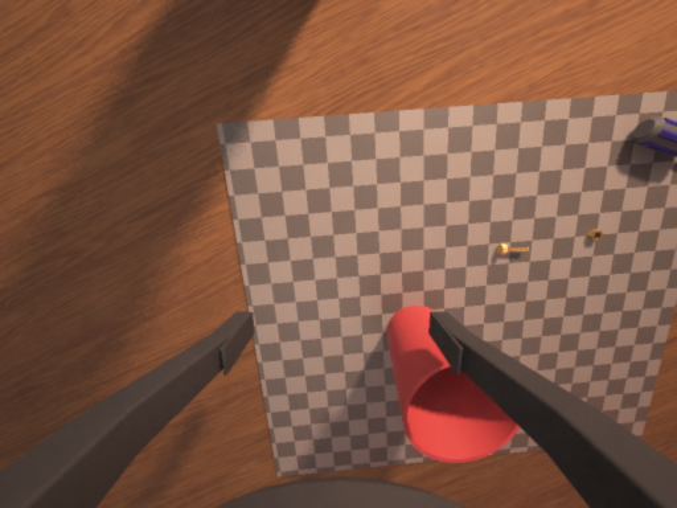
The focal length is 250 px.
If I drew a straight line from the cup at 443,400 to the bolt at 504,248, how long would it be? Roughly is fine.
About 0.14 m, straight-line.
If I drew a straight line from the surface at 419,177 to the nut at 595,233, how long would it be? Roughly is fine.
About 0.18 m, straight-line.
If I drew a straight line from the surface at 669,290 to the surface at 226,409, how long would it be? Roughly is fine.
About 0.47 m, straight-line.
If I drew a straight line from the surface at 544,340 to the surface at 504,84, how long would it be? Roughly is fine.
About 0.25 m, straight-line.
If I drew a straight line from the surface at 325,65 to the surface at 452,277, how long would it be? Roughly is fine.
About 0.21 m, straight-line.
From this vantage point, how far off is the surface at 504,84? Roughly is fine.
About 0.21 m.
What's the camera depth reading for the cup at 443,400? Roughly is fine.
Looks like 0.21 m.
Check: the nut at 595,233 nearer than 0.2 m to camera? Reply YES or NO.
NO
